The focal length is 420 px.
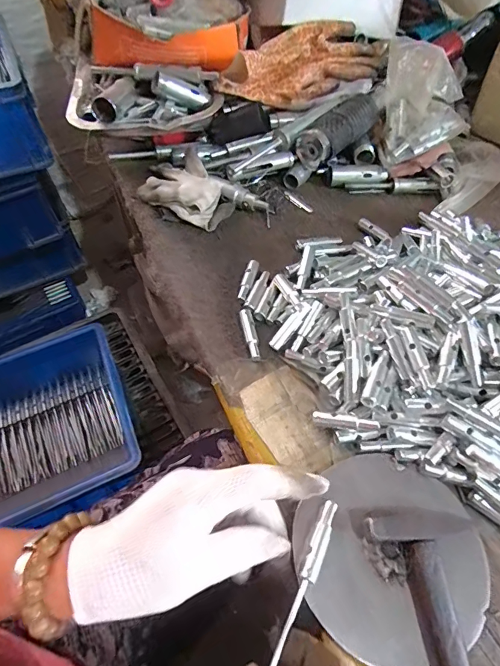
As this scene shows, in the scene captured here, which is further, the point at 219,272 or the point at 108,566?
the point at 219,272

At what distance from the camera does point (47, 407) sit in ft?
2.08

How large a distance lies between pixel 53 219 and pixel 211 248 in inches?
21.29

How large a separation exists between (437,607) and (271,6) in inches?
26.20

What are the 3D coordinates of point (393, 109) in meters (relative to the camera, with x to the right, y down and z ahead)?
(0.173, -0.271, 0.502)

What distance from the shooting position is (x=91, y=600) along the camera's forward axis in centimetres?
24.0

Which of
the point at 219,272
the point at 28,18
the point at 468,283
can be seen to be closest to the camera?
the point at 468,283

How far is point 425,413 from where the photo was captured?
0.31 metres

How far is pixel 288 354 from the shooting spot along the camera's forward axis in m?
0.36

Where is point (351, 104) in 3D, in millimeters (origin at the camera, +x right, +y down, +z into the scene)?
(123, -278, 504)

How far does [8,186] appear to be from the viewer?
72.6 cm

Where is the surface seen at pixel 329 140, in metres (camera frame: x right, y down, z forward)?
(0.090, -0.218, 0.471)

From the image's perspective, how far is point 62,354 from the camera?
0.63 metres

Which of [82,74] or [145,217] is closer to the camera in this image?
[145,217]

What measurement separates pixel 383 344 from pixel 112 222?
109.2 cm

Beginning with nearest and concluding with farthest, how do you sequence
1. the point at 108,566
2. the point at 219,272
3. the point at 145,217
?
the point at 108,566 → the point at 219,272 → the point at 145,217

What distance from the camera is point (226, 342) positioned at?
0.38m

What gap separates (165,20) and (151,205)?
233mm

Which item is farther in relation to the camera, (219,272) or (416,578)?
(219,272)

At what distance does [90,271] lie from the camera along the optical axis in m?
1.21

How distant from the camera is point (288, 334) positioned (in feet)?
1.21

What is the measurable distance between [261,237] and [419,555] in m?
0.33

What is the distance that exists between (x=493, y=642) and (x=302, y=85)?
57.2 centimetres
